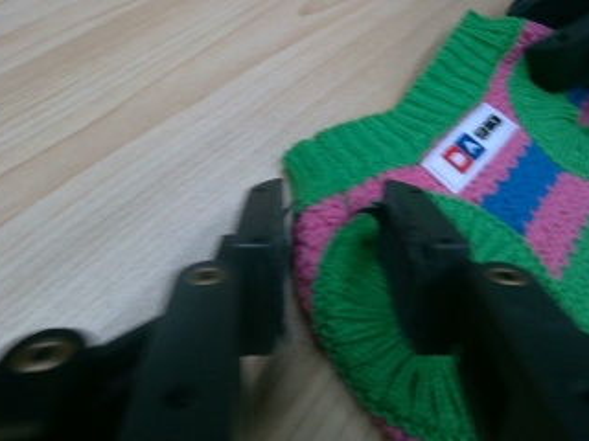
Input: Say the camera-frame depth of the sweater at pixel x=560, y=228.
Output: Around 10.6 centimeters
